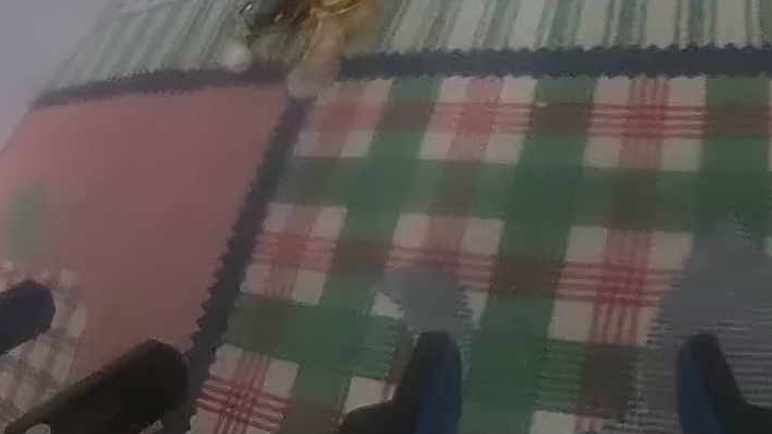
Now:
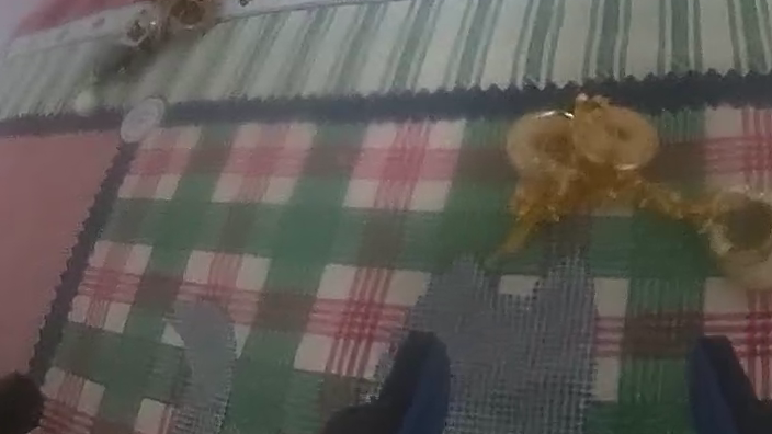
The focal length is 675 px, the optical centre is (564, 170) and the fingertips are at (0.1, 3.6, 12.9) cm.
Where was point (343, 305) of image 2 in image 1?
[599, 269]
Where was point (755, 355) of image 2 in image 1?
out of view
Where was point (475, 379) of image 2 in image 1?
[752, 342]
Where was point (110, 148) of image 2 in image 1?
[275, 103]
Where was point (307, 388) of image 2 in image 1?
[567, 359]
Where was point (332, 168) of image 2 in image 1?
[565, 124]
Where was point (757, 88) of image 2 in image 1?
out of view
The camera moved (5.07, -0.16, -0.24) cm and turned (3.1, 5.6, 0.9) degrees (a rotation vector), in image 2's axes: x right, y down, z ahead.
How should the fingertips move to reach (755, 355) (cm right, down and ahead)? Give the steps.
Match in image 1: out of view, so can't triangulate
Depth by eye: about 14.3 cm
Right of the camera: about 4.3 cm
Down from the camera: about 4.1 cm
From the fingertips = (right, down, depth) - fingertips = (4.3, 4.1, 14.3) - (0.1, 3.6, 12.9) = (4.2, 0.5, 1.4) cm
Between the fingers? maybe
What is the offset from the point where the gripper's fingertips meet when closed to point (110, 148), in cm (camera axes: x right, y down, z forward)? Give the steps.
Match in image 1: (275, 103)
Lens distortion: too large to triangulate
Depth by eye: about 22.0 cm
Right of the camera: about -17.8 cm
Down from the camera: about -0.9 cm
From the fingertips = (right, down, depth) - fingertips = (-17.8, -0.9, 22.0) - (0.1, 3.6, 12.9) = (-17.9, -4.5, 9.1) cm
Between the fingers? no
